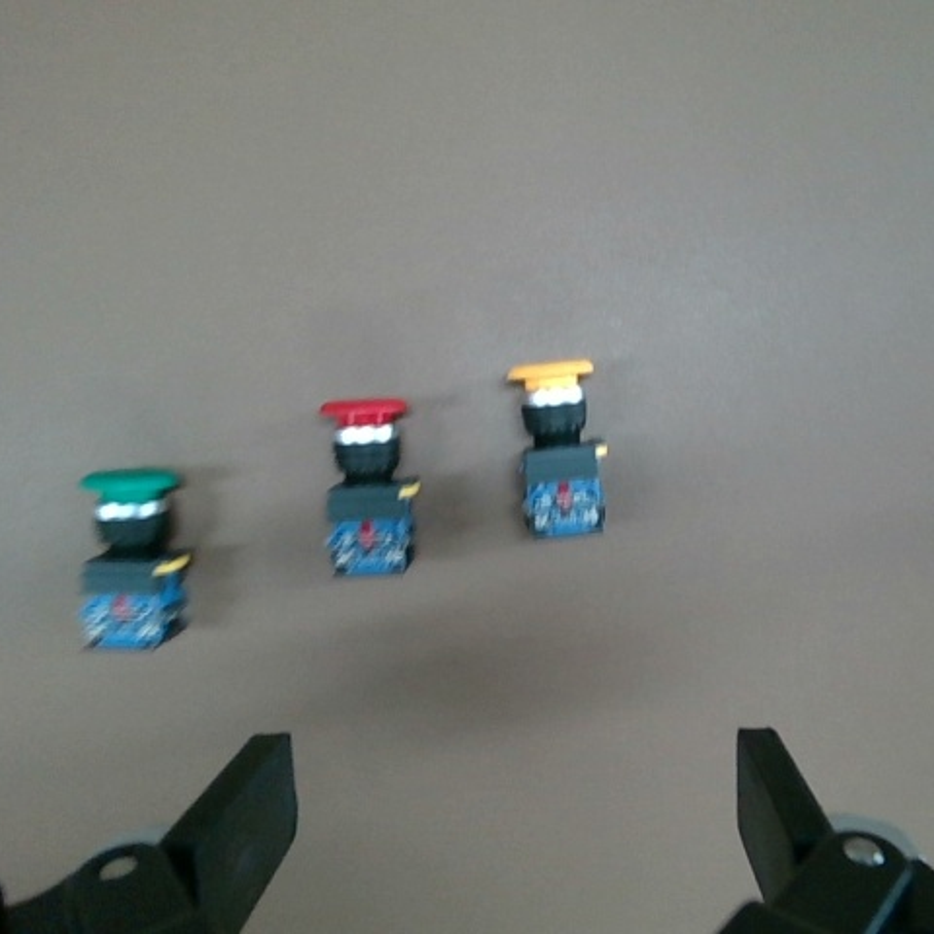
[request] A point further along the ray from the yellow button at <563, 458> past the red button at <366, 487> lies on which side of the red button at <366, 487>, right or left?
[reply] left
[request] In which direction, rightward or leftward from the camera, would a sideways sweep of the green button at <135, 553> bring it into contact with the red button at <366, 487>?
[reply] rightward
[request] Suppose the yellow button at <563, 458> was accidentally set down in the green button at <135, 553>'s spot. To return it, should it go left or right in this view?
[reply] right
